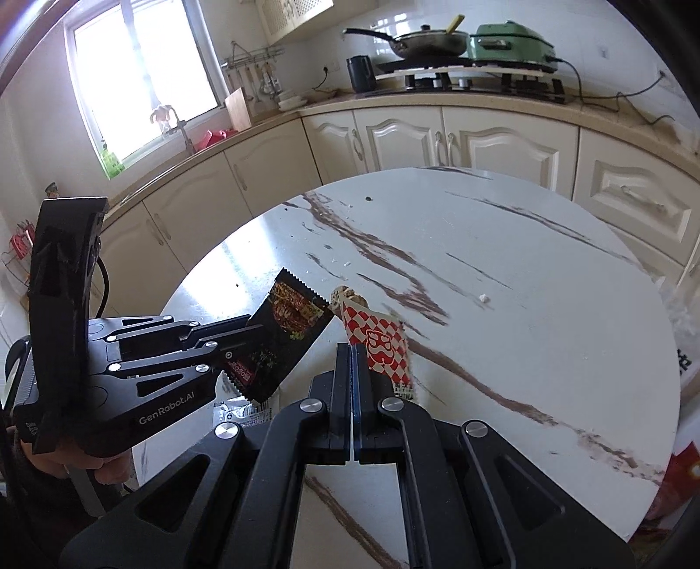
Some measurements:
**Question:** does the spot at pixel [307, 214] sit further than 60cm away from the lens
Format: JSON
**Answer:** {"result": false}

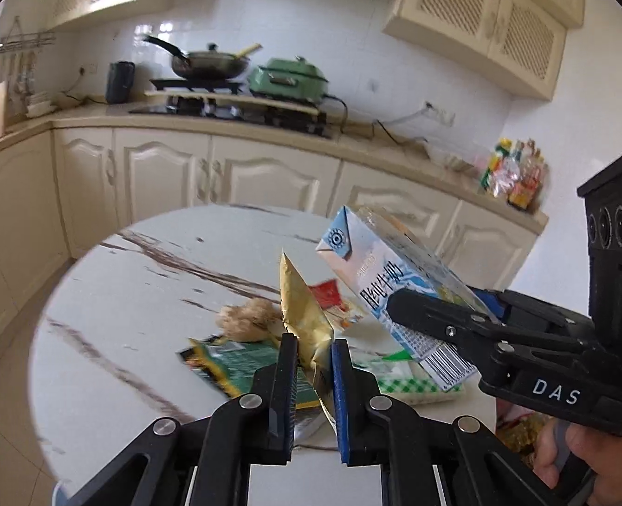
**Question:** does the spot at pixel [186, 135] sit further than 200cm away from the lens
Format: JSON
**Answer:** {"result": false}

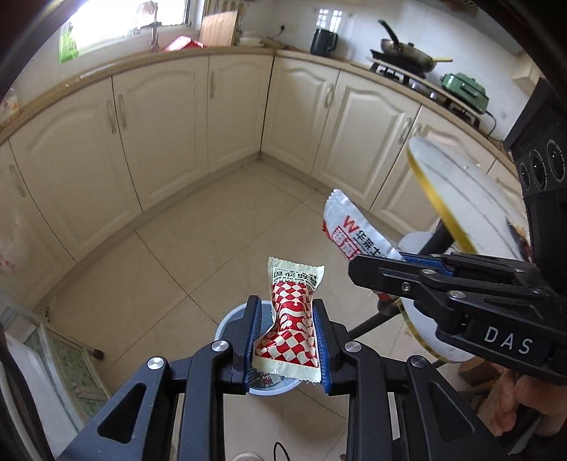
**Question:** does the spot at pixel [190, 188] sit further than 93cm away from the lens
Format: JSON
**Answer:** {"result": true}

